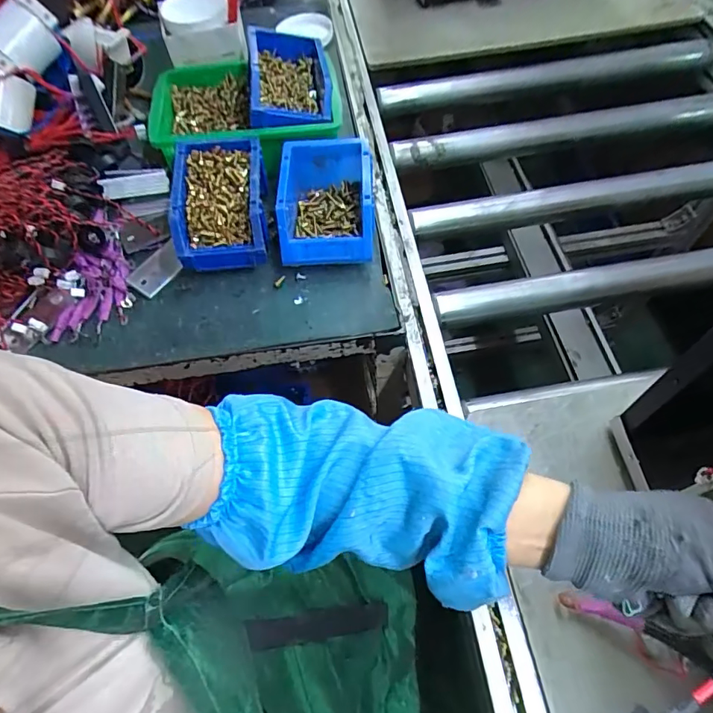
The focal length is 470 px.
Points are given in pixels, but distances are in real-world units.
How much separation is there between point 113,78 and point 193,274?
1.182 feet

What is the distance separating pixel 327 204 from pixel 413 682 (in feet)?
1.847

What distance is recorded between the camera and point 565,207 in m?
0.680

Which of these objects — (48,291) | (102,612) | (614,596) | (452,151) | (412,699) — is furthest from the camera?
(452,151)

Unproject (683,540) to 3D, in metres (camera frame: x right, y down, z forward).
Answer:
(0.173, 0.097, 0.247)

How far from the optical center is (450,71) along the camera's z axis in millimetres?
848

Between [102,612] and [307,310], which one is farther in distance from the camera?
[307,310]

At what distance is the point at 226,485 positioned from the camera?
27.1cm

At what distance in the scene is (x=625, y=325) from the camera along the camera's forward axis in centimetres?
123.0

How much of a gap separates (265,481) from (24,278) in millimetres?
448

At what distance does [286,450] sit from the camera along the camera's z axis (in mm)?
297

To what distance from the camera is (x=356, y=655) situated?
474 mm

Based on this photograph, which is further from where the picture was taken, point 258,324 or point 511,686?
point 258,324

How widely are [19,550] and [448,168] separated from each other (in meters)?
0.752

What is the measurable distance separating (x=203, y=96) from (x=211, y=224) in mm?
257

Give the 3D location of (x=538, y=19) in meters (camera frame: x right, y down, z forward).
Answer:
(0.361, -0.669, 0.926)

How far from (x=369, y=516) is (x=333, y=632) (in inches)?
9.48

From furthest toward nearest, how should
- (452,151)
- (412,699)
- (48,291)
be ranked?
(452,151), (48,291), (412,699)

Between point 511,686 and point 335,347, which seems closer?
point 511,686

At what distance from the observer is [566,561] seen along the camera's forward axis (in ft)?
0.900

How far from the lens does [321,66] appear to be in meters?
0.671

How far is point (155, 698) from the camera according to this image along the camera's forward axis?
0.720 feet

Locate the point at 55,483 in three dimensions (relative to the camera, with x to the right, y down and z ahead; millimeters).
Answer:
(-126, 53, 196)
